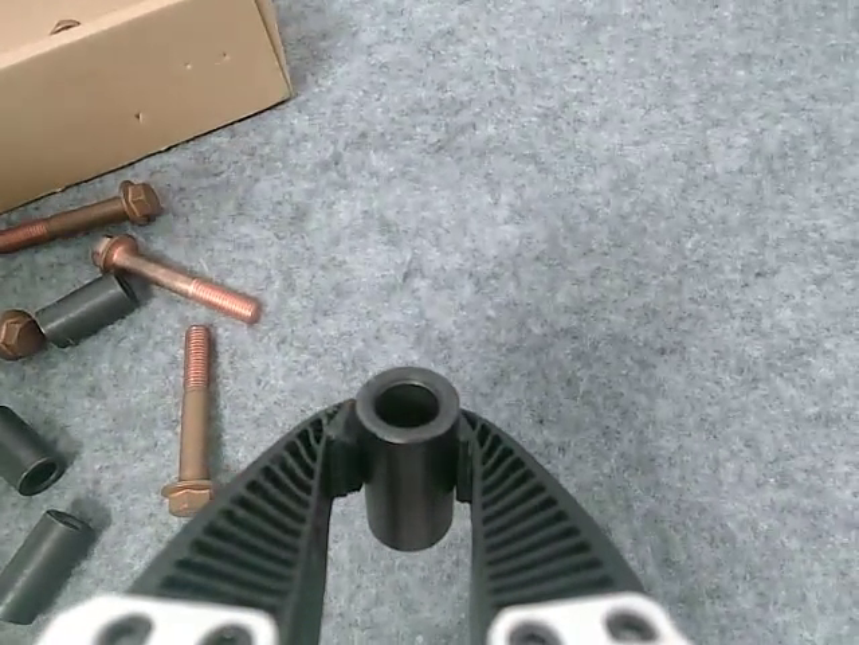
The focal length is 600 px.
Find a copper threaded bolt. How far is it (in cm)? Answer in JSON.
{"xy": [117, 251], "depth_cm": 25.5}
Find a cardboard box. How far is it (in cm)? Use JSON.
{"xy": [150, 74], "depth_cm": 25.3}
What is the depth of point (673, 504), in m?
0.22
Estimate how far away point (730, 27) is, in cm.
30.8
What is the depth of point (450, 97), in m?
0.30
